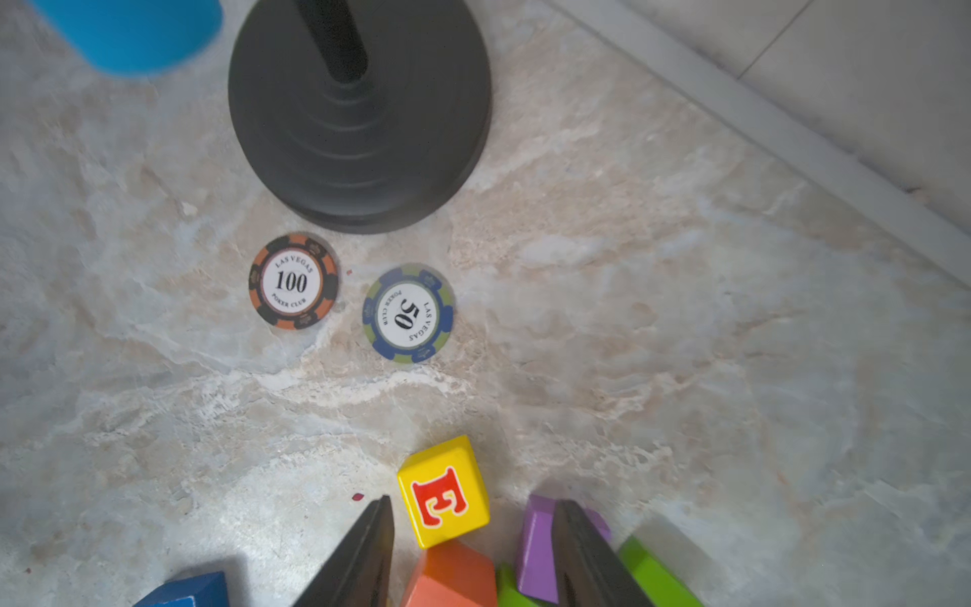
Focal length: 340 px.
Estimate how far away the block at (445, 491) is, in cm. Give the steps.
Real size ≈ 3.0 cm
Edge pixels: (406, 505), (482, 479)
Size in the image = √((482 − 406)² + (505 − 479)²) = 80 px
Distance from the camera = focal length × real size ÷ size in the image = 340 × 3.0 ÷ 80 = 12.8 cm
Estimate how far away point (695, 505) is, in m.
0.145
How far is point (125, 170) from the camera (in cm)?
16.9
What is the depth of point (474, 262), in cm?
15.8
